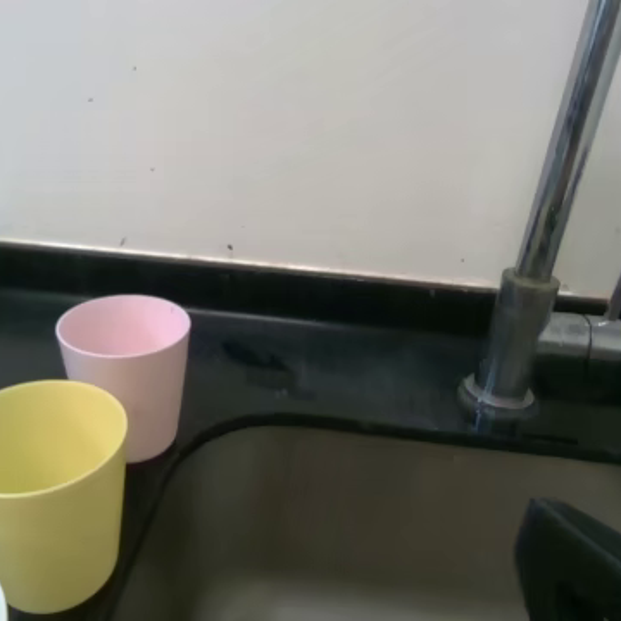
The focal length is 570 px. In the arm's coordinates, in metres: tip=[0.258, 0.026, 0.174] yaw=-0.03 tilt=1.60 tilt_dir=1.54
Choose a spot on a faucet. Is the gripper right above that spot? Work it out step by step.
Faucet: pixel (551, 225)
Where the gripper would land: below the image
Error right in the image ≈ 0.192 m
Error up in the image ≈ 0.277 m
Image right, in the arm's axes = (cos(yaw), sin(yaw)) = (cos(-0.03), sin(-0.03)) = (1.000, -0.030)
Image up, in the arm's axes = (-sin(yaw), cos(yaw)) = (0.030, 1.000)
Move = error right × image right + error up × image up = 0.192 × (1.000, -0.030) + 0.277 × (0.030, 1.000) = (0.200, 0.271) m
Target = tip + move = (0.258, 0.026) + (0.200, 0.271) = (0.458, 0.297) m
Distance to move = √(0.200² + 0.271²) = 0.337 m
Lined up (within 0.02 m)? 0.337 ≥ 0.02, so no
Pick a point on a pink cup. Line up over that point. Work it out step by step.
Pink cup: pixel (126, 373)
Where the gripper would land: below the image
Error right in the image ≈ -0.066 m
Error up in the image ≈ 0.185 m
Image right, in the arm's axes = (cos(yaw), sin(yaw)) = (cos(-0.03), sin(-0.03)) = (1.000, -0.030)
Image up, in the arm's axes = (-sin(yaw), cos(yaw)) = (0.030, 1.000)
Move = error right × image right + error up × image up = -0.066 × (1.000, -0.030) + 0.185 × (0.030, 1.000) = (-0.060, 0.187) m
Target = tip + move = (0.258, 0.026) + (-0.060, 0.187) = (0.198, 0.213) m
Distance to move = √((-0.060)² + 0.187²) = 0.196 m
Lined up already (within 0.02 m)? 0.196 ≥ 0.02, so no
